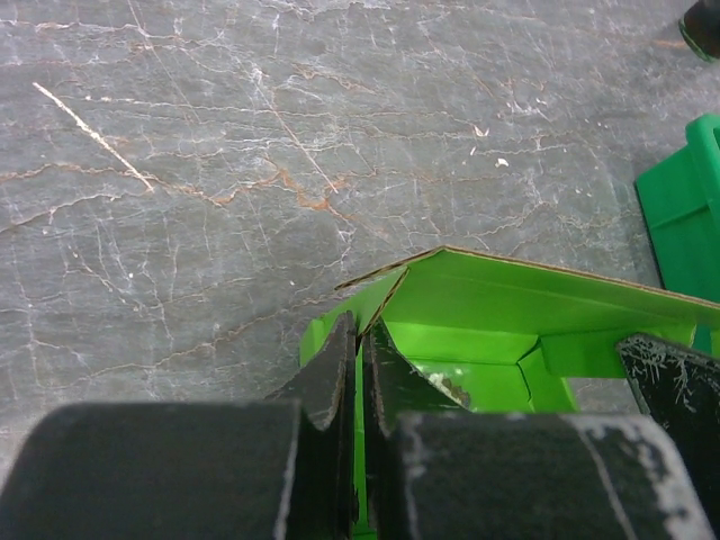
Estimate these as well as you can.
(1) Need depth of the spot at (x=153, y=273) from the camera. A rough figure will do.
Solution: 7 inches
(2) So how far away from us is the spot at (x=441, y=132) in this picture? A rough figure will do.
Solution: 11 inches
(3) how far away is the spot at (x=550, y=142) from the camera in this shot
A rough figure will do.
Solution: 12 inches
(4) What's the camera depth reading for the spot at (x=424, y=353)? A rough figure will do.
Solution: 8 inches
